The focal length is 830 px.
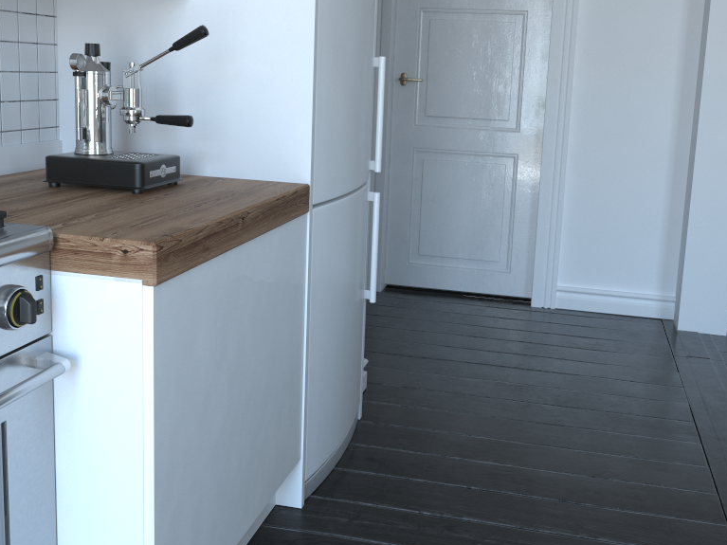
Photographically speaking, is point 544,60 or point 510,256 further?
point 510,256

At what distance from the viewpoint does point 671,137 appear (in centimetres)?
395

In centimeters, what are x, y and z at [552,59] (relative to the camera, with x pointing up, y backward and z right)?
(104, -398, 92)

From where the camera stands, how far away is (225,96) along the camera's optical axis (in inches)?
82.6

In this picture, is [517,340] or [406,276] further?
[406,276]

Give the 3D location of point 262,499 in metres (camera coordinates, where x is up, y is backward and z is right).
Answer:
(-0.52, -2.00, -0.23)

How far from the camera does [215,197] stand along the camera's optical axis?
182 centimetres

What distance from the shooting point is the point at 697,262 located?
3.86 m

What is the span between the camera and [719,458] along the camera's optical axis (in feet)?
8.69

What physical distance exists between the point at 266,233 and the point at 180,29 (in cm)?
63

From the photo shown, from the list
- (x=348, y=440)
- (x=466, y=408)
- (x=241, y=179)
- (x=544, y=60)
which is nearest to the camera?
(x=241, y=179)

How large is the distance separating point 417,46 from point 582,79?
33.7 inches

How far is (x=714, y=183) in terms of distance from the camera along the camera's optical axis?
12.3 ft

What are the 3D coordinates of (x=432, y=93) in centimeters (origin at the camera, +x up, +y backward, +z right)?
(93, -425, 36)

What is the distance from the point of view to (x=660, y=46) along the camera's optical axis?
387 cm

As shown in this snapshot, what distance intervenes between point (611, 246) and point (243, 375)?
2799 millimetres

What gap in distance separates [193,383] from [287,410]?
23.0 inches

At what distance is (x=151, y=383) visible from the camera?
55.8 inches

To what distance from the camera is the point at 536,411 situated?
9.76 ft

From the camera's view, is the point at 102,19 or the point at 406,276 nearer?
the point at 102,19

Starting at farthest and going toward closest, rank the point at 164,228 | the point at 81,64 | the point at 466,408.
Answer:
the point at 466,408
the point at 81,64
the point at 164,228

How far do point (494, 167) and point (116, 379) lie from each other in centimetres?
311

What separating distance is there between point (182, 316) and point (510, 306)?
118 inches
